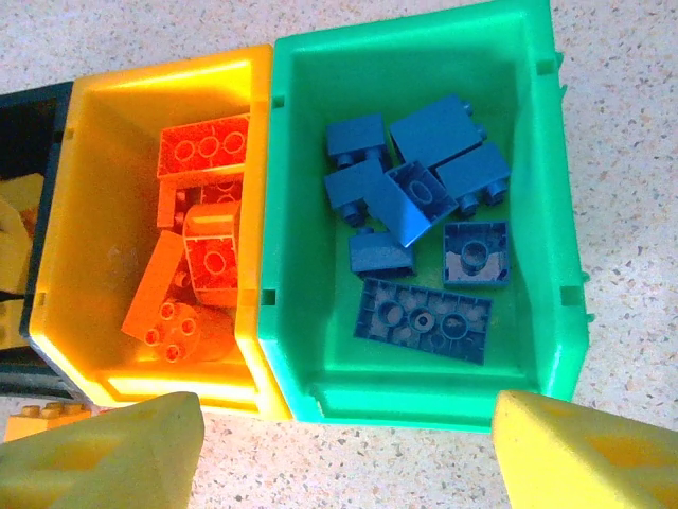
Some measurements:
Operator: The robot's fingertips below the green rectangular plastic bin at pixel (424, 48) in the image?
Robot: yes
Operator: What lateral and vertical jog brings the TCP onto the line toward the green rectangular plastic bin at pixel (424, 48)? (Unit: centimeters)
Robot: right 3.6, then up 7.5
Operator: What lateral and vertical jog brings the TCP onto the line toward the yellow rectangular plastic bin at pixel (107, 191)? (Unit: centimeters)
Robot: left 13.4, then up 0.3
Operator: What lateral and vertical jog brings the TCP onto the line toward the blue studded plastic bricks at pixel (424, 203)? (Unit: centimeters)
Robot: right 3.7, then up 1.0
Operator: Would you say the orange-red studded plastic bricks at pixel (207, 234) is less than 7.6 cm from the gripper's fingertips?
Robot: no
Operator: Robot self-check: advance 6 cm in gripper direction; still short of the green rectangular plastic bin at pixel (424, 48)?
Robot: yes
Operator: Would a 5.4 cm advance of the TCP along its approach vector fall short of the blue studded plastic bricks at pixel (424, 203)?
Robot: yes
